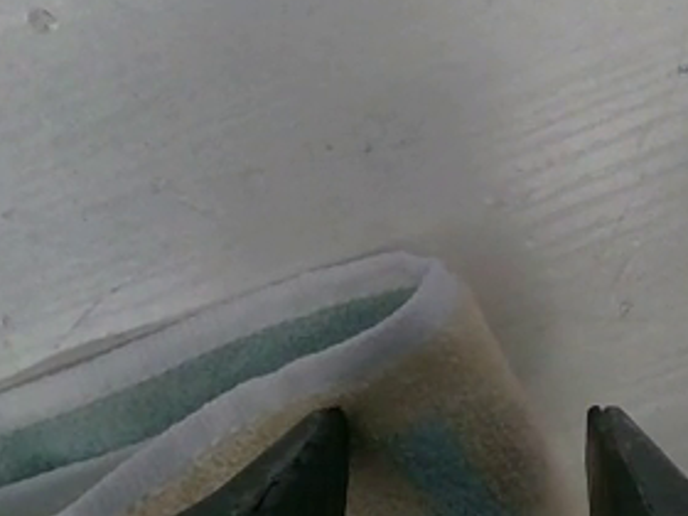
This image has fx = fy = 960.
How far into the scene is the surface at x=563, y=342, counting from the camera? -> 16.8 cm
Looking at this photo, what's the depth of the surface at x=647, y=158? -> 15.7 cm
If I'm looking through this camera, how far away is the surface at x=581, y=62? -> 15.2 cm
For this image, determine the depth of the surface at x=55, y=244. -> 16.2 cm
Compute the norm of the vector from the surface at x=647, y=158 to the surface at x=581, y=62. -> 2.0 cm
